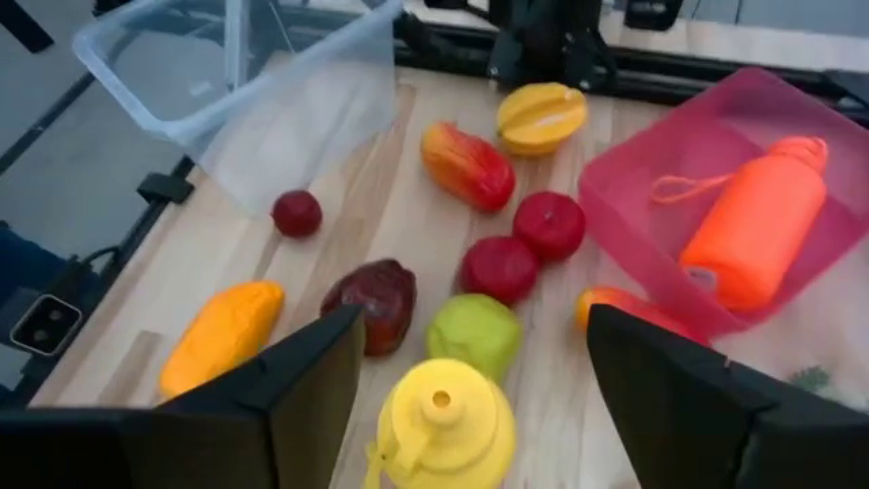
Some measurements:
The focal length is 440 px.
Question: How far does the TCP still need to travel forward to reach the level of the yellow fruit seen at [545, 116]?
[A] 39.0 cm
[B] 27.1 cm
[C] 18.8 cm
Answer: A

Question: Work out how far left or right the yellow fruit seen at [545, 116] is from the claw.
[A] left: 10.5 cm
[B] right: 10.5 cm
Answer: B

